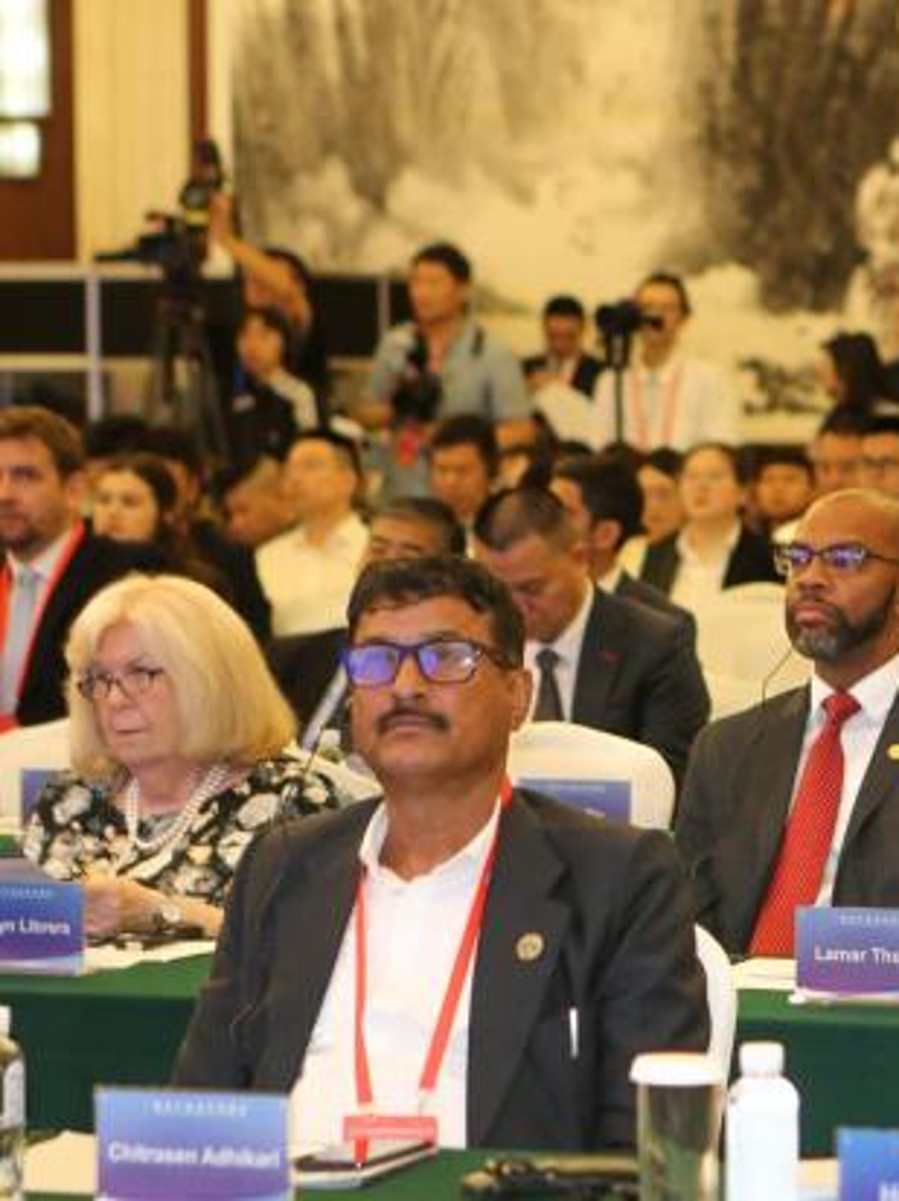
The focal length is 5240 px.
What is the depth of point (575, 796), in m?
8.717
